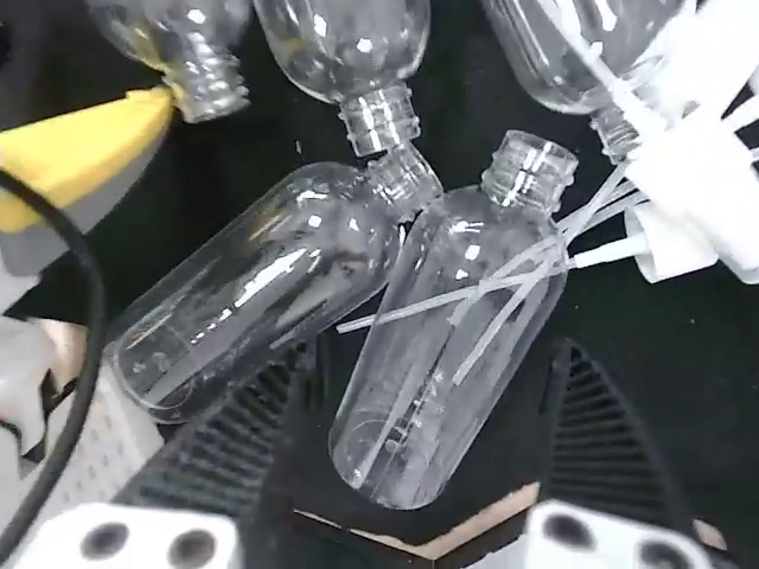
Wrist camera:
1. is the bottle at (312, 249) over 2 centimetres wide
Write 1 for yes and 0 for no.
1
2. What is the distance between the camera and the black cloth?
16.8 centimetres
